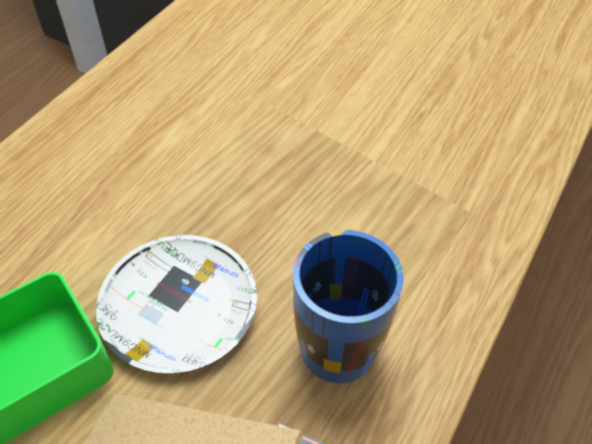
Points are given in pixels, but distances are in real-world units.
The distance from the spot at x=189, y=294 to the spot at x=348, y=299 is 16 centimetres.
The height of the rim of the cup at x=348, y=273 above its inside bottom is 12 centimetres.
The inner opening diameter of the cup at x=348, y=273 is 8 centimetres.
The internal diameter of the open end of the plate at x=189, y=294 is 14 centimetres.
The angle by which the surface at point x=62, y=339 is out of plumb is 90°.
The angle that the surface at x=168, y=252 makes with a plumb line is 63°.
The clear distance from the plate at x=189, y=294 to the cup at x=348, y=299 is 5 centimetres.
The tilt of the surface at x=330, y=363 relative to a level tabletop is 85°.
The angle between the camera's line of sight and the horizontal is 52°.
